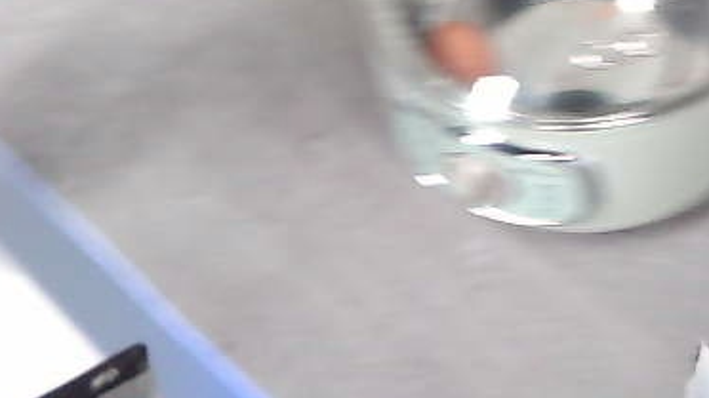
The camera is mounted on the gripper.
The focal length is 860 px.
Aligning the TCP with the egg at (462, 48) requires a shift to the right.
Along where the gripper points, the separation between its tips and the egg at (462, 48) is 425 mm.
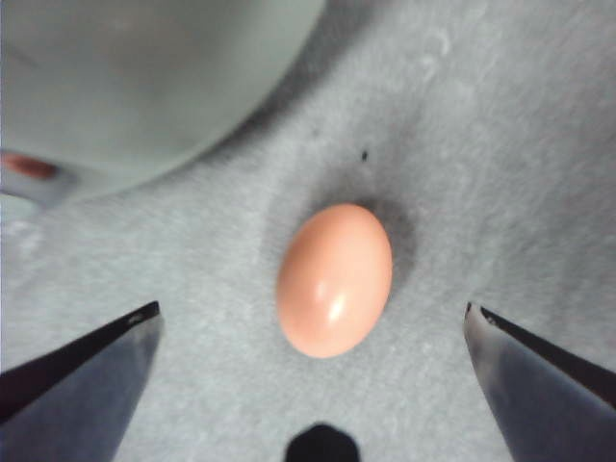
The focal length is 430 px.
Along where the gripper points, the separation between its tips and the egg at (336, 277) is 26 mm.
